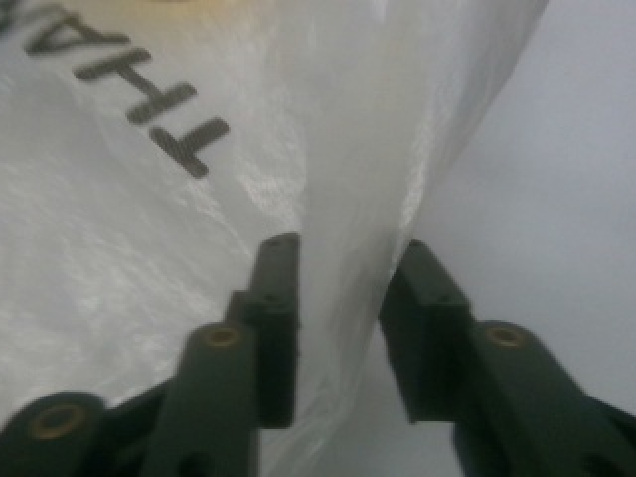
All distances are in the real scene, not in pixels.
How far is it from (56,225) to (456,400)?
14.5 cm

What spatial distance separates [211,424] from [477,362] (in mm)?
40

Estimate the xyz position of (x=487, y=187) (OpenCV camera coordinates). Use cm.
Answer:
(6.6, -2.0, 17.1)

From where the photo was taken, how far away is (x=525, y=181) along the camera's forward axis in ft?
0.568

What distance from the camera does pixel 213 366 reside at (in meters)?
0.064

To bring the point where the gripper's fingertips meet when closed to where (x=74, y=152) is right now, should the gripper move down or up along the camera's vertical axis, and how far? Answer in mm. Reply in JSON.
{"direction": "up", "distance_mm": 40}

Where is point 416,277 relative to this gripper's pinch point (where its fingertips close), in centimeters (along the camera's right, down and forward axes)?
(1.4, 0.1, -2.9)

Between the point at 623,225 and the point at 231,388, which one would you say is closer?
the point at 231,388

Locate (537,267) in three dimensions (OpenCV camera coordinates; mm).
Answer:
(79, 10, 159)

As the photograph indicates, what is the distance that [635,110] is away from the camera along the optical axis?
19.4 cm

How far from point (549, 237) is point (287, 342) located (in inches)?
5.08

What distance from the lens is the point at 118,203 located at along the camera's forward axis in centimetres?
15.5

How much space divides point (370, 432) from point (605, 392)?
0.082 m

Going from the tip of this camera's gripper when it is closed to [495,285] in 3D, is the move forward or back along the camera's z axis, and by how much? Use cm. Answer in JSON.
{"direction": "forward", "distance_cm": 4.1}

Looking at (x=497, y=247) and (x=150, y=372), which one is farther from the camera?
(x=497, y=247)

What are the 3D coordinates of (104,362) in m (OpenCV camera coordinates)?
(-0.062, 0.036, 0.122)

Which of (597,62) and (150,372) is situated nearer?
(150,372)

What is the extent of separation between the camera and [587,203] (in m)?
0.172

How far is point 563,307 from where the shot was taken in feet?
0.504

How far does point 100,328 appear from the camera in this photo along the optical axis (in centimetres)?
12.9

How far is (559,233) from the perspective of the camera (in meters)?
0.165

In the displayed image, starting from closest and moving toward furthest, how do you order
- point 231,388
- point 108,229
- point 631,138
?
point 231,388, point 108,229, point 631,138

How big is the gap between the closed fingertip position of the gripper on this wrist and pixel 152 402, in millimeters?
61

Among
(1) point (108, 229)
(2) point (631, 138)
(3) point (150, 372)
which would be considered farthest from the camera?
(2) point (631, 138)

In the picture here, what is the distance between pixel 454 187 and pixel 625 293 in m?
0.070

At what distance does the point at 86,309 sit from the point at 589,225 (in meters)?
0.182

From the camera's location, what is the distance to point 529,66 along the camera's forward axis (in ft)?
0.649
